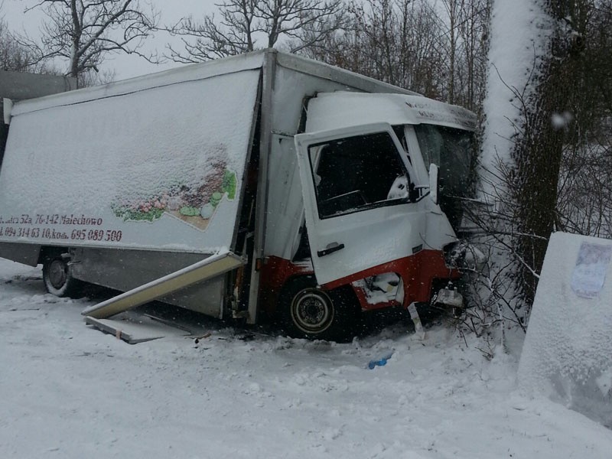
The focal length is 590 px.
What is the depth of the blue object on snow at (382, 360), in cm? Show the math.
Edges: (367, 364), (393, 354)
Physical span ≈ 25.4 cm
Apparent span = √((393 - 367)² + (364 - 354)²) = 28 px
Depth = focal length × physical span / apparent span = 590 × 25.4 / 28 = 535.2 cm
